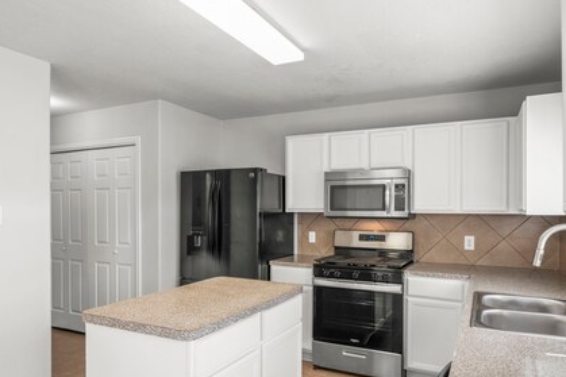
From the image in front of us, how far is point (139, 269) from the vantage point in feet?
13.1

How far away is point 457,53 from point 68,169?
13.1 ft

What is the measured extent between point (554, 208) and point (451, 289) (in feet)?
3.04

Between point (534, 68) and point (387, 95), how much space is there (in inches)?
45.0

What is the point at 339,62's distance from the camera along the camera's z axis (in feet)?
9.66

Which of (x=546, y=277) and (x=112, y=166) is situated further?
(x=112, y=166)

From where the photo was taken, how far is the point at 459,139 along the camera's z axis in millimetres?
3351

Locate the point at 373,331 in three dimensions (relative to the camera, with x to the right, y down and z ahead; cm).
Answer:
(72, 115, 323)

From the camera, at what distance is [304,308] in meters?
3.62

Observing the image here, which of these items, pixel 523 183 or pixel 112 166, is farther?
pixel 112 166

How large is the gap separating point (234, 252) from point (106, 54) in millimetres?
1907

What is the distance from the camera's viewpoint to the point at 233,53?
9.14 ft

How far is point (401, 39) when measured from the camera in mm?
2554

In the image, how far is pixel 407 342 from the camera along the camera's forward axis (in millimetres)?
3188

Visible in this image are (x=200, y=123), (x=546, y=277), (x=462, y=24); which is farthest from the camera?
(x=200, y=123)

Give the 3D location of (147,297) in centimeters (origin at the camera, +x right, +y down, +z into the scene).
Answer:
(-69, 56, 206)

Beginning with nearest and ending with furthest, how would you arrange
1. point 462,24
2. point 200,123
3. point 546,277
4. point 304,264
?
1. point 462,24
2. point 546,277
3. point 304,264
4. point 200,123

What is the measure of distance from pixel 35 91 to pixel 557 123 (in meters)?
3.42

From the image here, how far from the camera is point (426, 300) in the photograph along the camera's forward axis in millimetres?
3151

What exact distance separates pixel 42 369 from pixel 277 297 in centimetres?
193

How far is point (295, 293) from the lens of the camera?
2.39 metres

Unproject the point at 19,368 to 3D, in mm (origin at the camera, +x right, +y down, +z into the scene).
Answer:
(-1770, 1211, 2692)
